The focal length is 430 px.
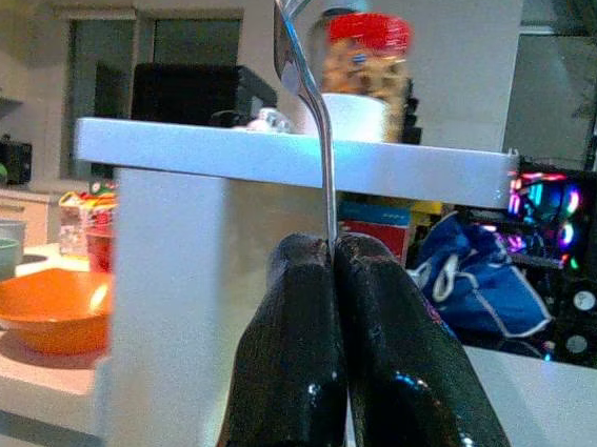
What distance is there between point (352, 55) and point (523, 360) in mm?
630

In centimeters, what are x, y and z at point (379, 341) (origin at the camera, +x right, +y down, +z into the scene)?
(1.2, 1.7, 6.1)

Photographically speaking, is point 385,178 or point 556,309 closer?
point 385,178

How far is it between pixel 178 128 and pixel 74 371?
0.798 feet

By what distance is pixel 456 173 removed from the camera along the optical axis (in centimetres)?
27.3

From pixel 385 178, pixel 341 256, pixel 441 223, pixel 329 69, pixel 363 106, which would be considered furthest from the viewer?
pixel 441 223

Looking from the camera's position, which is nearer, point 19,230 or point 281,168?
point 281,168

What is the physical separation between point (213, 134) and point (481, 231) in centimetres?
78.4

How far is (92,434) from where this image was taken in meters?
0.335

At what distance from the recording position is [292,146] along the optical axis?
29.6 centimetres

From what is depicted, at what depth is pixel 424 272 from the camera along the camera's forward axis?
896 millimetres

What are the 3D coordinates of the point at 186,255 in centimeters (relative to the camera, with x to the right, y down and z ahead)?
(-8.0, 2.3, 30.6)

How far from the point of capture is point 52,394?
0.351 metres

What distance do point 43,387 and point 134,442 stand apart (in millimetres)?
100

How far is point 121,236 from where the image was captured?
12.43 inches

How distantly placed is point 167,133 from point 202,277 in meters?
0.107

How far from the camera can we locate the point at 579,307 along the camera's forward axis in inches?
39.97

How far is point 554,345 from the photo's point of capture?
1.030 m

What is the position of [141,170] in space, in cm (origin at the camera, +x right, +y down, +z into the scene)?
(-11.6, -3.9, 31.5)

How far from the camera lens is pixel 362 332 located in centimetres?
6.5

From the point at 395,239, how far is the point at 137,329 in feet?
2.073

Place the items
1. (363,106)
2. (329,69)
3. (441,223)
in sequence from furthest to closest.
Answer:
(441,223), (329,69), (363,106)

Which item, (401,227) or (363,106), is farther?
(401,227)
